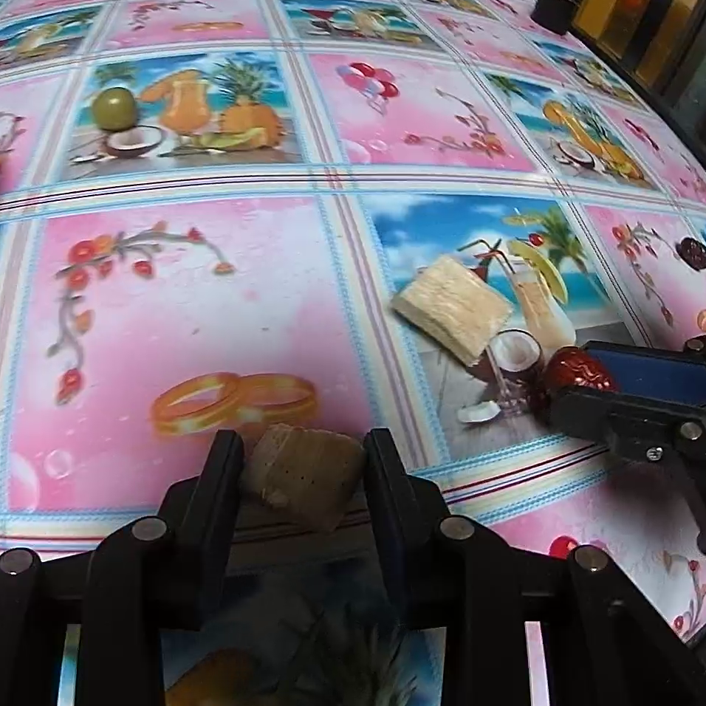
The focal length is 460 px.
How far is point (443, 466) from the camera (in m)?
0.143
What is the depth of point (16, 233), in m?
0.173
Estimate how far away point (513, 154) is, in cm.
24.9
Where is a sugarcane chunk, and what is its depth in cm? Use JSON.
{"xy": [300, 475], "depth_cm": 10.5}
